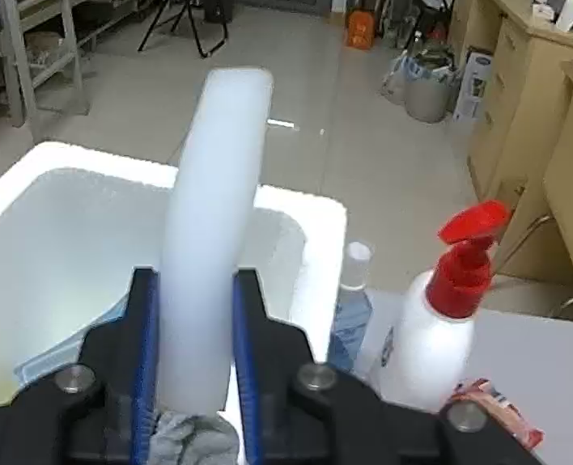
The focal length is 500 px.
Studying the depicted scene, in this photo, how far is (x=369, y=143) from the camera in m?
2.144

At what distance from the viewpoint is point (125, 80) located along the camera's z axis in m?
2.328

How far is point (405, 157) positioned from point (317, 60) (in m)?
1.061

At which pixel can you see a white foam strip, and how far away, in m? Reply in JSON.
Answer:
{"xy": [218, 203], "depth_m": 0.125}

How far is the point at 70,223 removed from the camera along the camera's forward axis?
25.5cm

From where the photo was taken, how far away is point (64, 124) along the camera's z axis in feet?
6.405

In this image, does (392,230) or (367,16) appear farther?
(367,16)

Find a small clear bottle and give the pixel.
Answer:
(352, 301)

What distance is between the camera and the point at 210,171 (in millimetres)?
127

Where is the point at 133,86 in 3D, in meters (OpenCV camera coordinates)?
(-0.755, -0.723, 2.303)

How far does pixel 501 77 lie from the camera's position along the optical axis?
170.3 cm

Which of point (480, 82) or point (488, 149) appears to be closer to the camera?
point (488, 149)

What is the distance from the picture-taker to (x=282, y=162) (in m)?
1.947

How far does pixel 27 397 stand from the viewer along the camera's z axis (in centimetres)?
7.0

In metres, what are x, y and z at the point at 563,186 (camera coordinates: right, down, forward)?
(0.687, -0.084, 1.080)

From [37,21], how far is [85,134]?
0.537 meters

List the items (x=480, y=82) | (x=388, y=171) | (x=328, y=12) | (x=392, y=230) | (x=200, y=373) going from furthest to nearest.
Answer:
(x=328, y=12), (x=480, y=82), (x=388, y=171), (x=392, y=230), (x=200, y=373)

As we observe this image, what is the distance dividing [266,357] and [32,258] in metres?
0.195

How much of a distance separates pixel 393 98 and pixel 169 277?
256.9 centimetres
